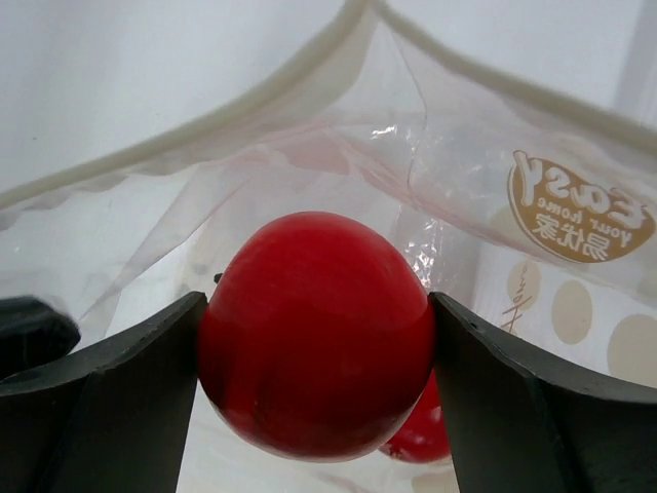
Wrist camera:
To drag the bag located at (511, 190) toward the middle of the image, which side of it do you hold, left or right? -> Left
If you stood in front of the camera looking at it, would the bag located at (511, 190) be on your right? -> No
